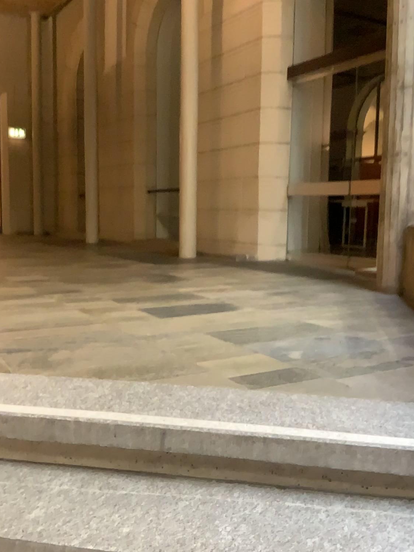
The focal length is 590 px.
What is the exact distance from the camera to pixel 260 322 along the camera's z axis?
9.56 ft

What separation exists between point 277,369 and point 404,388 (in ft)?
1.40

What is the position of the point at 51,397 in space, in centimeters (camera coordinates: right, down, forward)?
(-46, 36, 173)

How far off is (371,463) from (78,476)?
744mm

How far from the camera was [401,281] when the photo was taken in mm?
3750

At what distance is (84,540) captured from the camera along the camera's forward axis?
1.28 meters

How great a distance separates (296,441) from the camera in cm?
148

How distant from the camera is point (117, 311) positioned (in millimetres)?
3161

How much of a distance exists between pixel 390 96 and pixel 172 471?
10.4 feet

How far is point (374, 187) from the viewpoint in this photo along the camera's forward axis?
172 inches

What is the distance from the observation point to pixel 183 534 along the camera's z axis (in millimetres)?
1296

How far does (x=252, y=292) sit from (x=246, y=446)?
243 centimetres

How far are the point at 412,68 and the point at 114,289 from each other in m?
2.41

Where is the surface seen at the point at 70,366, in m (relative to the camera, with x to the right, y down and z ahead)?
(-0.48, 0.32, 2.08)

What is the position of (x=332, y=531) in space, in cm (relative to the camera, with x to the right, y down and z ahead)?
(28, 56, 131)

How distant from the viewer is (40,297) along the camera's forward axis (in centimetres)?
353

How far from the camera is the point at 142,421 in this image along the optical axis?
1.57 metres

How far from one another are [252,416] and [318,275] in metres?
3.33
